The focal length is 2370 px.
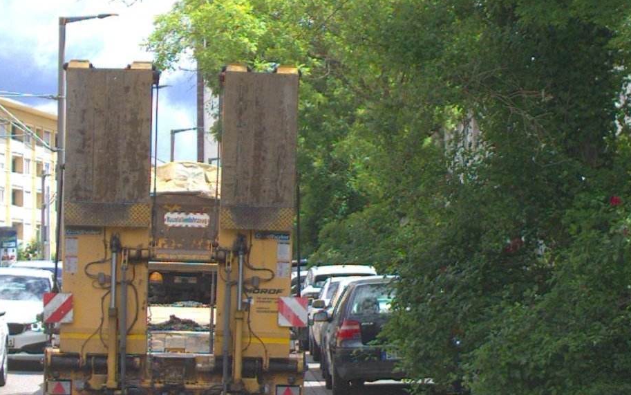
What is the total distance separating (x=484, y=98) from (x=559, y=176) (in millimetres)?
1053

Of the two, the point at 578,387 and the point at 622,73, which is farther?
the point at 622,73

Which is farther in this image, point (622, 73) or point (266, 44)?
point (266, 44)

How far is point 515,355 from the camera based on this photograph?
21634mm

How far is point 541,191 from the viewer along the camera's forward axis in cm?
2268

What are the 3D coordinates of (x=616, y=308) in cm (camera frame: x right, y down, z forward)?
(269, 99, 2125)

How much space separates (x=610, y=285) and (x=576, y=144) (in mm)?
1694

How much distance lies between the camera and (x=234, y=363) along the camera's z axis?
2262cm

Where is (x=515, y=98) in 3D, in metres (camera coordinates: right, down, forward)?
(1.88, -0.92, 22.46)

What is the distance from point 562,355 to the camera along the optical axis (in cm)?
2137

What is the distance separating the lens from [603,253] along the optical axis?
70.9 ft

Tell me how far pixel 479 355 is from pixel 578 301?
86.5 inches

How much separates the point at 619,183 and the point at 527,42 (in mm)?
1588

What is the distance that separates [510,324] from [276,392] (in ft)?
7.85

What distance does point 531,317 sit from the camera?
22188 mm

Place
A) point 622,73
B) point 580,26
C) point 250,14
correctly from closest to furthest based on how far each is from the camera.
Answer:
point 580,26, point 622,73, point 250,14

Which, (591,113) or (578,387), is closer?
(578,387)

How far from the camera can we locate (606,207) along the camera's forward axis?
72.9 ft

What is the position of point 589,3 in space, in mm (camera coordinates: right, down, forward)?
(2603, -1829, 22655)

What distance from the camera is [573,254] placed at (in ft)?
77.1

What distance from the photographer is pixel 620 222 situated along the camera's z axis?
72.0 feet

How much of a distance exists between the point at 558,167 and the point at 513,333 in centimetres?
162

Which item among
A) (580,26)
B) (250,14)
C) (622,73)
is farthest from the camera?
(250,14)
